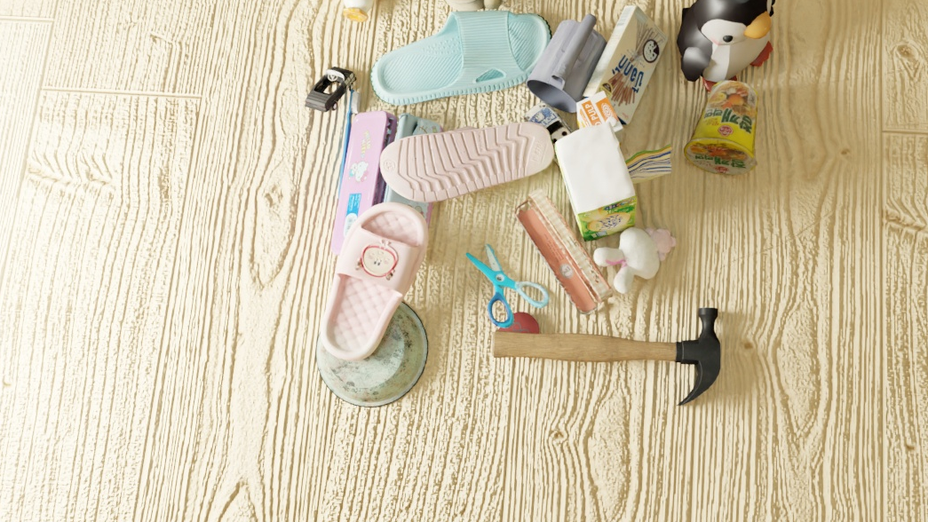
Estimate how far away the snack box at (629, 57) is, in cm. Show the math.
Edges: (633, 5), (625, 124)
True size parallel to the image plane ≈ 17.0 cm
Size in the image = √((633 − 625)² + (124 − 5)²) = 119 px
Focal length ≈ 810 px
Depth = focal length × true size / size in the image = 810 × 17.0 / 119 = 115.7 cm
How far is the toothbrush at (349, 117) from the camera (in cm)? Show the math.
Edges: (354, 89), (339, 192)
True size parallel to the image plane ≈ 15.2 cm
Size in the image = √((354 − 339)² + (192 − 89)²) = 104 px
Depth = focal length × true size / size in the image = 810 × 15.2 / 104 = 118.4 cm
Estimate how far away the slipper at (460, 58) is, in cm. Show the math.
Edges: (372, 67), (549, 39)
True size parallel to the image plane ≈ 26.0 cm
Size in the image = √((549 − 372)² + (67 − 39)²) = 179 px
Depth = focal length × true size / size in the image = 810 × 26.0 / 179 = 117.7 cm
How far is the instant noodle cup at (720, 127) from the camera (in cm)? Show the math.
Edges: (722, 81), (721, 174)
True size parallel to the image plane ≈ 12.9 cm
Size in the image = √((722 − 721)² + (174 − 81)²) = 93 px
Depth = focal length × true size / size in the image = 810 × 12.9 / 93 = 112.4 cm
